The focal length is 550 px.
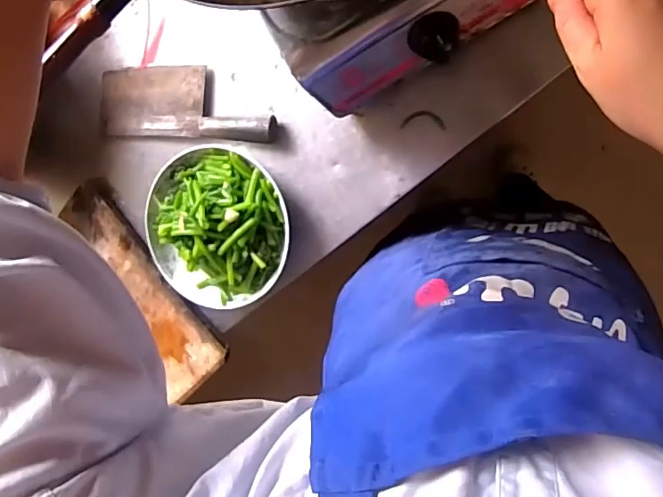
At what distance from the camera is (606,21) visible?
229mm

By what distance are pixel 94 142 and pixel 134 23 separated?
0.174 m

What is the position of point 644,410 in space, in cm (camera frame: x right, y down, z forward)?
(13.2, 7.5, 20.3)

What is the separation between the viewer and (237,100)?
2.096 feet

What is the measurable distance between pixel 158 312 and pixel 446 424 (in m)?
0.550

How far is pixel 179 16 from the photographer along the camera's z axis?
661 millimetres

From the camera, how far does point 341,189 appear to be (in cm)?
62.9

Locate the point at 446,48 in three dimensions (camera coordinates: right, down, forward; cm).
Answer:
(11.0, -19.3, 49.5)

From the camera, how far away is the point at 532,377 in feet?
0.762

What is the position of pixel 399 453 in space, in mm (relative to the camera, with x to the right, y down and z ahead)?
(27, 88, 220)

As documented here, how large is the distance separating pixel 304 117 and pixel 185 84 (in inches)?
6.28

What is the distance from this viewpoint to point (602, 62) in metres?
0.240

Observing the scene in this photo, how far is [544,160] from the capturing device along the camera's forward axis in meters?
1.208

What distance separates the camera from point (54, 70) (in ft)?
1.362

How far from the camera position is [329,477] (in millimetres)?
222
